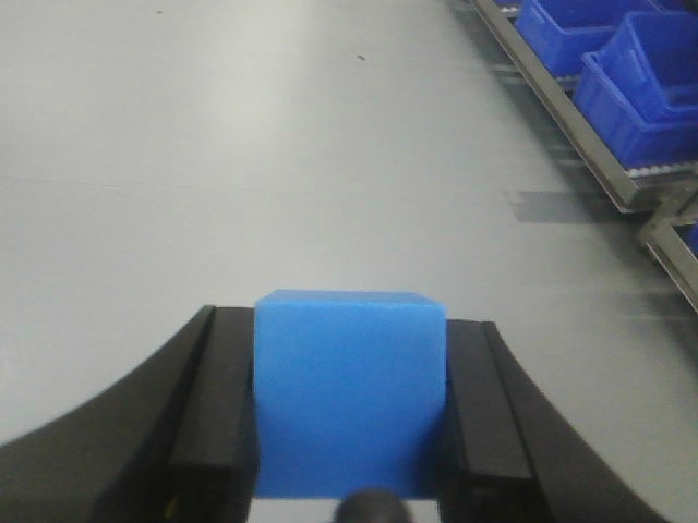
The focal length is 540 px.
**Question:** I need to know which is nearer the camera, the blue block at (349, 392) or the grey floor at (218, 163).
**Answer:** The blue block

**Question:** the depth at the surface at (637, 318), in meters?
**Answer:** 1.463 meters

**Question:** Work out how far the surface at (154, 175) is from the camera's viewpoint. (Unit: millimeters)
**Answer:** 1498 millimeters

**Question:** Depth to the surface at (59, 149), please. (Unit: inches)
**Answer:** 59.9 inches

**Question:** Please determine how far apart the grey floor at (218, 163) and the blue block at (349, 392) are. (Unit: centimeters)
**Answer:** 151.8 centimeters

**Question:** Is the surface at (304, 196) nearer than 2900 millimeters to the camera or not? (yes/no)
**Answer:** Yes

